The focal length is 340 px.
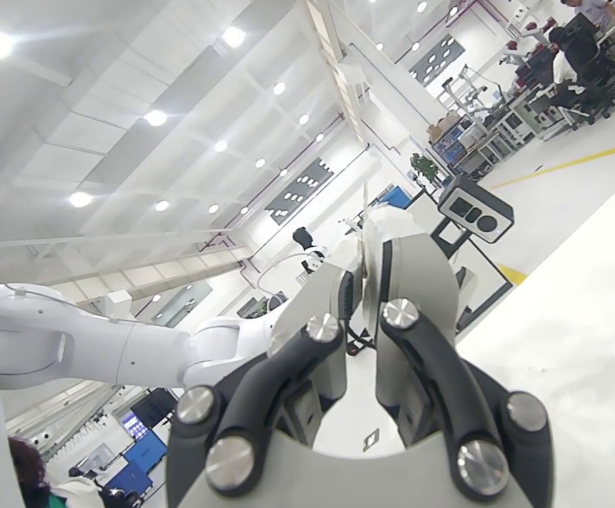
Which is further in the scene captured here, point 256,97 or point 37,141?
point 256,97

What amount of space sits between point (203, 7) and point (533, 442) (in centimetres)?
361.3

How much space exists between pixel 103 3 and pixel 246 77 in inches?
70.98

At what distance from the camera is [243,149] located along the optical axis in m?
5.279

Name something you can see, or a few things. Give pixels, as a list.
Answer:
- thin silver metal key (369, 250)

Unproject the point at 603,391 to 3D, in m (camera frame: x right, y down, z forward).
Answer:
(0.278, 0.131, 0.290)

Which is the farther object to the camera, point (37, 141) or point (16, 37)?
point (37, 141)

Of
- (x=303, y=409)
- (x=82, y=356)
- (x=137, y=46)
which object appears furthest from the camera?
(x=137, y=46)

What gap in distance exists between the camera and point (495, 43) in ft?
17.685

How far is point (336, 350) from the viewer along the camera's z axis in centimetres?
8.5

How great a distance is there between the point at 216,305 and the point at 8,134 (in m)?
3.914

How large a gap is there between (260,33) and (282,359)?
433.4 centimetres

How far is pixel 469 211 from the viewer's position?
0.991ft

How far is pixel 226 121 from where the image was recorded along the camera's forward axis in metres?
4.511

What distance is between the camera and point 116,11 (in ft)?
8.455

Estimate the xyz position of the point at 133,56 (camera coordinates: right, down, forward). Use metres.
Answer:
(-1.420, -1.611, 2.823)

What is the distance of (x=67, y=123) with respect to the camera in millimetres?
2949

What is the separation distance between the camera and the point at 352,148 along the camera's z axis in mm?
5951
